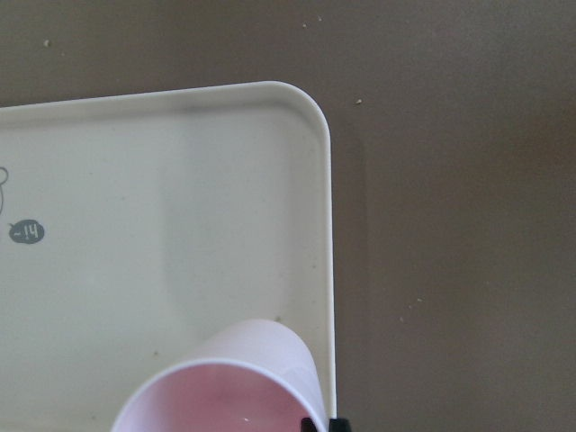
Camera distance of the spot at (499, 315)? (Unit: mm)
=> 209 mm.
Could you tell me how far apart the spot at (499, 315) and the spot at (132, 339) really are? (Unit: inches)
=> 8.2 in.
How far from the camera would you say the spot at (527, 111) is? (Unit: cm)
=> 20.6 cm.
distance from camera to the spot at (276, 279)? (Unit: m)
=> 0.235 m.
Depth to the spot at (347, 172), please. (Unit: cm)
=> 22.7 cm.
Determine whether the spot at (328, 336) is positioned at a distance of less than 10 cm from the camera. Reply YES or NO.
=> NO.
